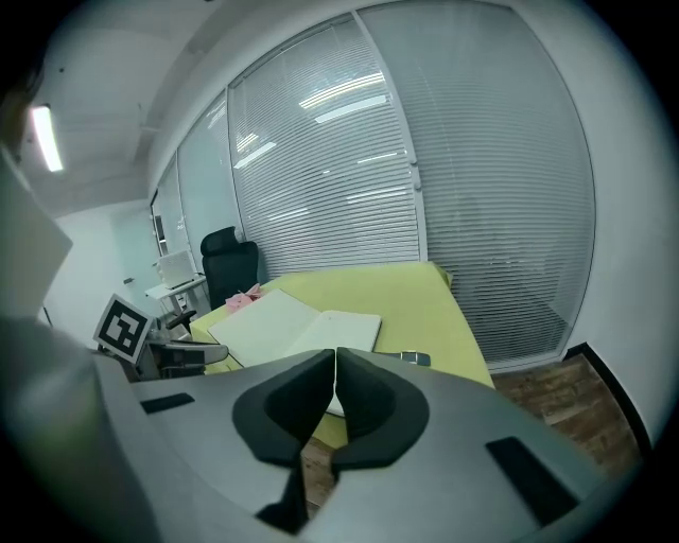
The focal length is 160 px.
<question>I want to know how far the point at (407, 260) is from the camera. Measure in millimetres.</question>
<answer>~686 millimetres</answer>
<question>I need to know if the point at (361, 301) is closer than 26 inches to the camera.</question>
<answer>yes</answer>
